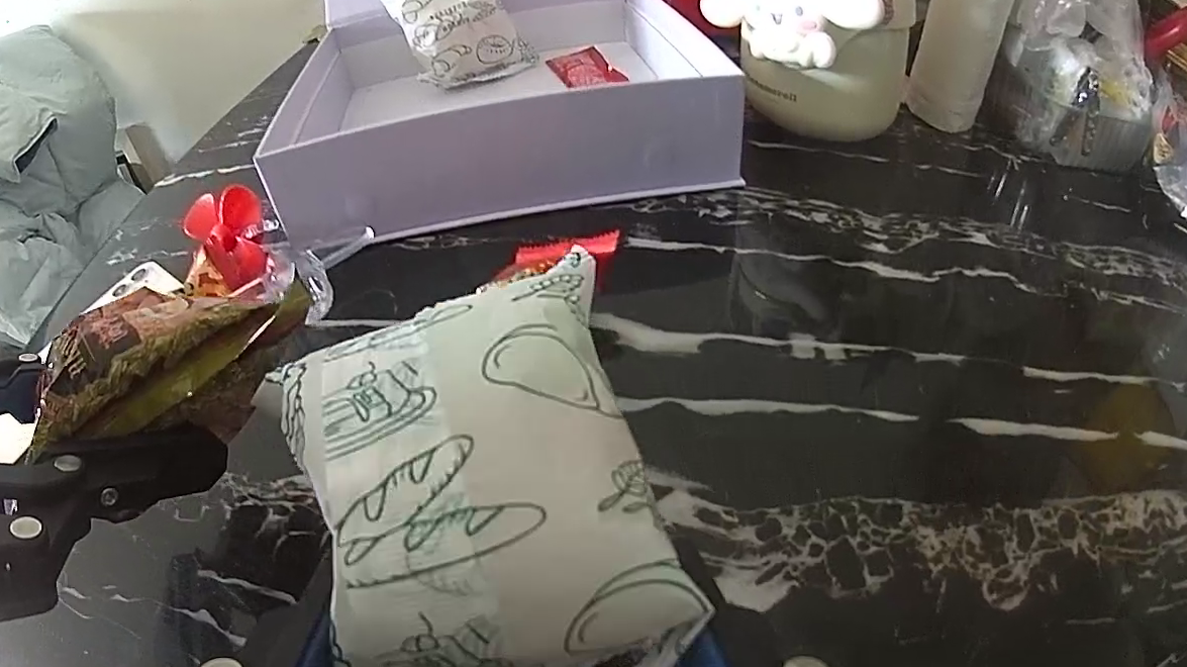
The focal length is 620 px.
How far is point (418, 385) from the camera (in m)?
0.106
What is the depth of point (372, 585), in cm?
8.7
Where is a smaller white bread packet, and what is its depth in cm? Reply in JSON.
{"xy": [467, 449], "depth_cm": 9.6}
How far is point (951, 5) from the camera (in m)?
0.237
